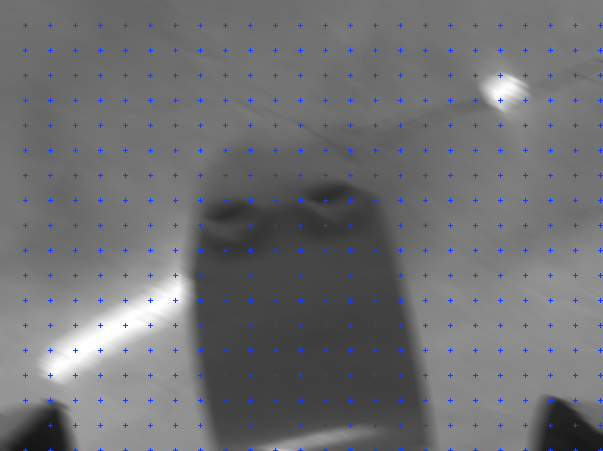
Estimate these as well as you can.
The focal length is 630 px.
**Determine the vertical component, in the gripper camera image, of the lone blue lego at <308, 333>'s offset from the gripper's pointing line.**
up by 1.6 cm

